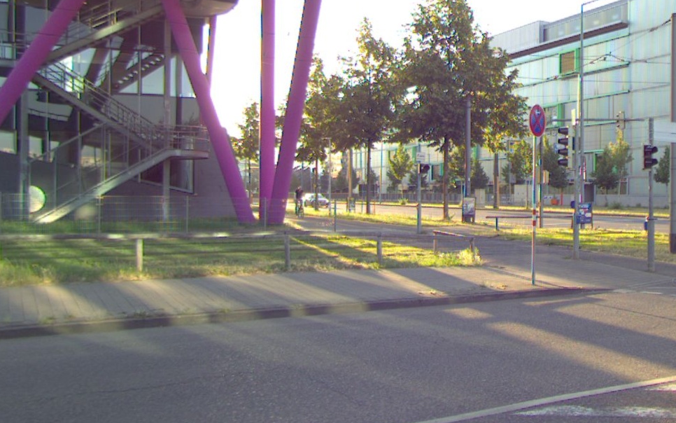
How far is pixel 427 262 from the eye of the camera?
14534 millimetres

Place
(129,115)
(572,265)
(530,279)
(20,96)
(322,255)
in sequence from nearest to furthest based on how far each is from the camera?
(530,279), (572,265), (322,255), (20,96), (129,115)

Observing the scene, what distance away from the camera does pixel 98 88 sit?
1393 inches

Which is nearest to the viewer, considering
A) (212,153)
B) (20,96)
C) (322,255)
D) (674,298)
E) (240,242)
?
(674,298)

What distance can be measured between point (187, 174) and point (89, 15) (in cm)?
905

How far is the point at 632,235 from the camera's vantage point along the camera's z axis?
71.8ft

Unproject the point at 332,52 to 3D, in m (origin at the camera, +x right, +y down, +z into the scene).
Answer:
(-0.25, -10.54, 48.12)

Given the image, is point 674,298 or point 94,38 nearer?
point 674,298

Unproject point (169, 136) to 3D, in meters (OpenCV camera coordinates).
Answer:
(-7.83, -3.42, 34.47)

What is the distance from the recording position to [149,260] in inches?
601

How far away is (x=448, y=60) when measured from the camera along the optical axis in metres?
38.6

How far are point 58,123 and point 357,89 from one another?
60.5 ft

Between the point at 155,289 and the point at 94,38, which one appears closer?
the point at 155,289

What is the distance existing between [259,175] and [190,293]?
71.7 ft

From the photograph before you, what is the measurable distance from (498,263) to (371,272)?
3.73m

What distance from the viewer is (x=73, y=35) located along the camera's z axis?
29950 millimetres

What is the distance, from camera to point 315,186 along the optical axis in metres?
57.7

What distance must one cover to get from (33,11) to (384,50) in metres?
21.4

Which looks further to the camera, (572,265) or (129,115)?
(129,115)

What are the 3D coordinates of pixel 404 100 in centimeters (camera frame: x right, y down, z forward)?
(395, -621, 3987)

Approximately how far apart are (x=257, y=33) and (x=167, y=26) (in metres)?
3.86

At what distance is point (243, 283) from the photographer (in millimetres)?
11465

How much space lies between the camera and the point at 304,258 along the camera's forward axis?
15.7m
